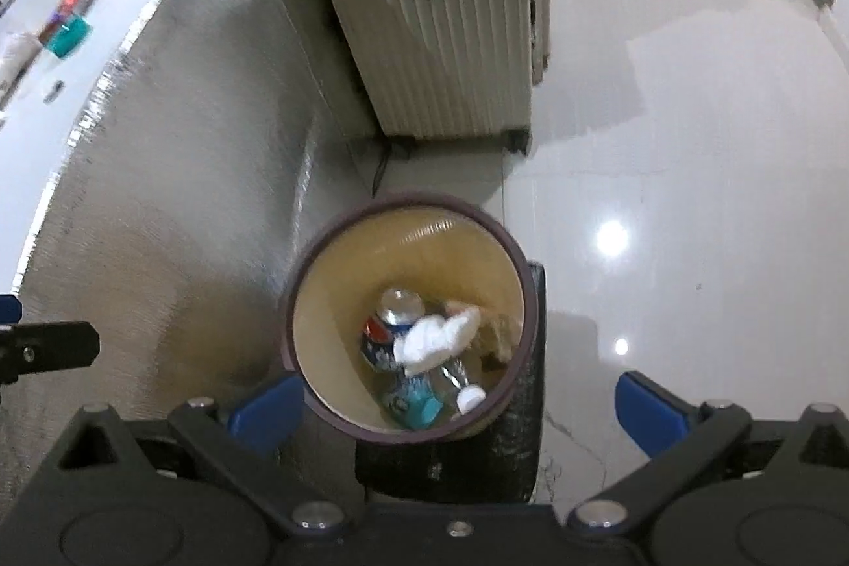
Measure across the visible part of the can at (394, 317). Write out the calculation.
Real size ≈ 10.8 cm
Edges: (372, 368), (407, 290)
Size in the image = √((407 - 372)² + (368 - 290)²) = 85 px
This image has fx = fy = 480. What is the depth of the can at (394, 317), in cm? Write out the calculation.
Distance = focal length × real size / size in the image = 480 × 10.8 / 85 = 61.0 cm
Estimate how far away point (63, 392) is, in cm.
24.2
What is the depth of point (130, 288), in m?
0.326
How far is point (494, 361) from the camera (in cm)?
55.6
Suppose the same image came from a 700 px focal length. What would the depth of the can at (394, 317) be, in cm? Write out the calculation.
Distance = focal length × real size / size in the image = 700 × 10.8 / 85 = 88.9 cm
